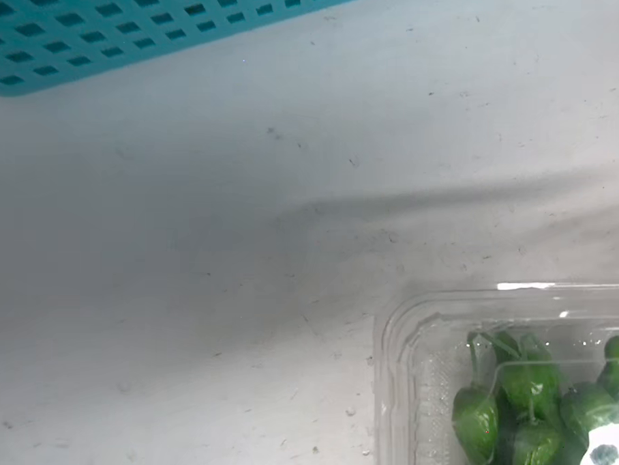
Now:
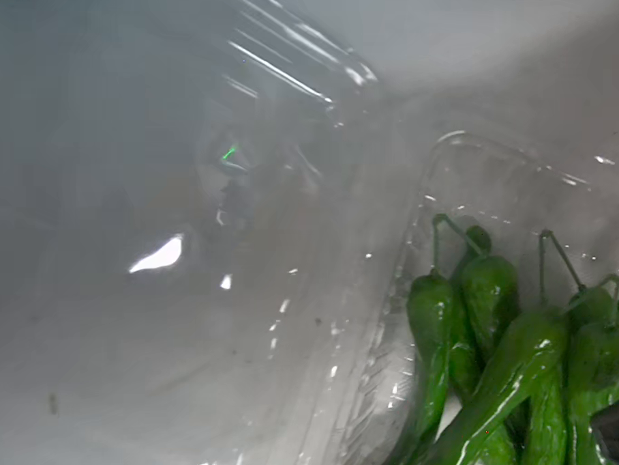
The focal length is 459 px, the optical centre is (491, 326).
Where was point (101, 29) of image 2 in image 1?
[136, 140]
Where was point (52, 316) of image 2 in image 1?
[25, 424]
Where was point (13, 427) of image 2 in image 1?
out of view
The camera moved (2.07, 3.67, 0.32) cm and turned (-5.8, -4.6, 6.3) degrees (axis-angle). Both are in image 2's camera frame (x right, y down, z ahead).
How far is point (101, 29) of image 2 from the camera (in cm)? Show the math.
In image 1: (136, 140)
Lens distortion: small, but non-square pixels can throw off triangulation
Estimated depth ≈ 17.4 cm
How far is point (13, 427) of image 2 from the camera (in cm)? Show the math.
In image 1: out of view, so can't triangulate
Estimated depth ≈ 17.8 cm
